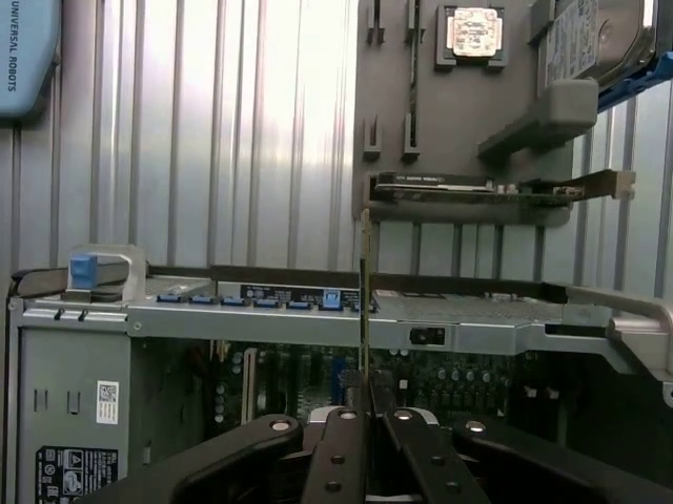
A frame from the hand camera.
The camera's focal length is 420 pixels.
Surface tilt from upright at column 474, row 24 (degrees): 89°
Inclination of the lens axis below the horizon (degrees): 89°
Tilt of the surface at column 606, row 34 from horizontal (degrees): 89°
